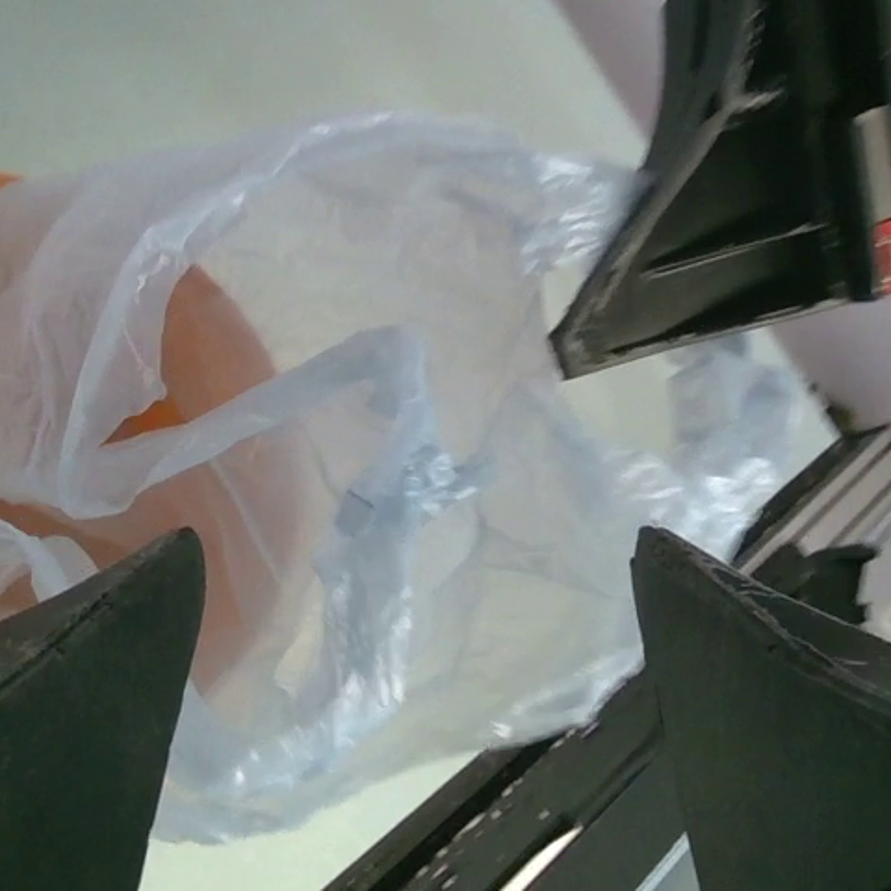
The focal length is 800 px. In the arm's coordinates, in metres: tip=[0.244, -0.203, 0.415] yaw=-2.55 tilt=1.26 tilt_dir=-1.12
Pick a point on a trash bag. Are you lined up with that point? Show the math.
Trash bag: at (41, 335)
Spot straight below the gripper: (176, 681)
Gap right in the picture ~ -0.079 m
Gap up in the picture ~ 0.073 m
Picture right, in the arm's axes = (cos(yaw), sin(yaw)) = (cos(-2.55), sin(-2.55)) = (-0.830, -0.558)
Picture up, in the arm's axes = (-sin(yaw), cos(yaw)) = (0.558, -0.830)
Move = gap right * picture right + gap up * picture up = -0.079 * (-0.830, -0.558) + 0.073 * (0.558, -0.830) = (0.106, -0.017) m
Target = tip + move = (0.244, -0.203) + (0.106, -0.017) = (0.350, -0.220) m
Length of the move = sqrt(0.106**2 + (-0.017)**2) = 0.107 m
Lined up (within 0.02 m)? 0.107 >= 0.02, so no
